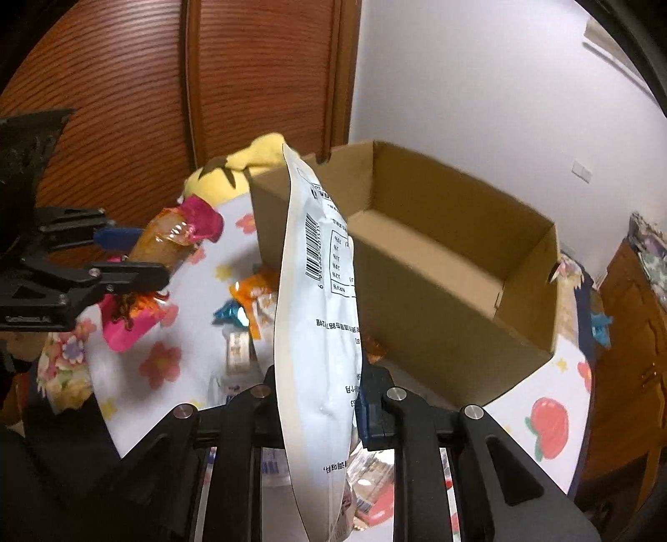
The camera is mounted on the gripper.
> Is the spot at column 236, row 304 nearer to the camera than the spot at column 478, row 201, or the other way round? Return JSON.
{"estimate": "spot at column 236, row 304"}
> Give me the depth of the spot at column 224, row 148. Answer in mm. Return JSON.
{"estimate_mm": 792}
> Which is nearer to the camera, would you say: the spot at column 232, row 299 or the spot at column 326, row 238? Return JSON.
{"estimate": "spot at column 326, row 238"}
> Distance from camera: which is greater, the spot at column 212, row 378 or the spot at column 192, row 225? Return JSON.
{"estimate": "spot at column 212, row 378"}
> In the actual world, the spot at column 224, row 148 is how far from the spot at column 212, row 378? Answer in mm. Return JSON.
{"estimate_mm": 845}
